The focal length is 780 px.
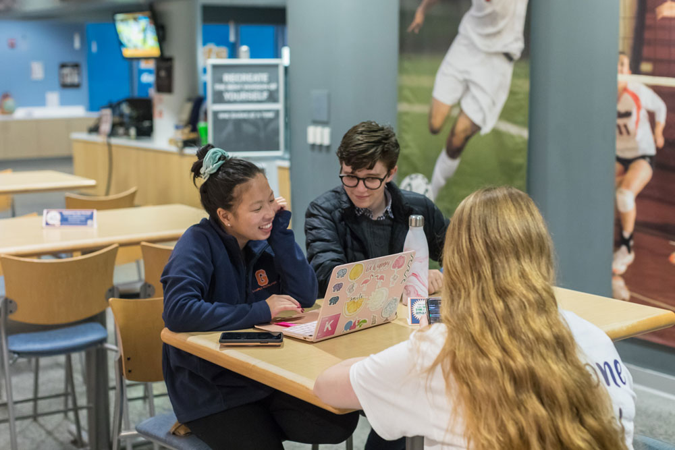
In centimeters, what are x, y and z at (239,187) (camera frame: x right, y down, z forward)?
(-28, -11, 221)

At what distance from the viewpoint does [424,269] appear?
2.20m

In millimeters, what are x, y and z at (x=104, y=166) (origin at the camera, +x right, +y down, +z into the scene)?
(-2811, -708, 9453)

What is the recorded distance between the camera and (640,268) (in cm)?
360

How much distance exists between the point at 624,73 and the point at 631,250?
81 centimetres

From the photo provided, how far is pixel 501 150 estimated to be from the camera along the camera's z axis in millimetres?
4000

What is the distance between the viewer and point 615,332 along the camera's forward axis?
202 centimetres

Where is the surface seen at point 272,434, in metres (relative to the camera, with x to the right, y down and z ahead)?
(-0.17, 0.54, 2.02)

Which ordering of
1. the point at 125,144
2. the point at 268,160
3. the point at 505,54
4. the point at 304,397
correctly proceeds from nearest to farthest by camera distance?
the point at 304,397 → the point at 505,54 → the point at 268,160 → the point at 125,144

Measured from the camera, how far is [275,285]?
93.8 inches

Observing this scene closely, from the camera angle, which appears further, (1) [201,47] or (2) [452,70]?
(1) [201,47]

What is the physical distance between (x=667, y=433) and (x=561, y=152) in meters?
1.38

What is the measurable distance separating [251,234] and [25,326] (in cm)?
159

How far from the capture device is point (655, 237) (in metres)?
3.53

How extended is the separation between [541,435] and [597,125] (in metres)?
2.77

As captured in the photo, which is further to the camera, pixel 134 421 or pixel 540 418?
pixel 134 421

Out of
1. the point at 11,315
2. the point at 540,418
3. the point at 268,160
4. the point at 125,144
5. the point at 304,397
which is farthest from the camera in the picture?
the point at 125,144

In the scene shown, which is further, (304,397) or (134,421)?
(134,421)

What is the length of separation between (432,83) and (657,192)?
1.47 metres

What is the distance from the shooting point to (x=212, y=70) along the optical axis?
6410 mm

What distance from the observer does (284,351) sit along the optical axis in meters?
1.90

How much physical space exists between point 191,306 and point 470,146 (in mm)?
2522

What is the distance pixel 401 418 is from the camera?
4.45ft
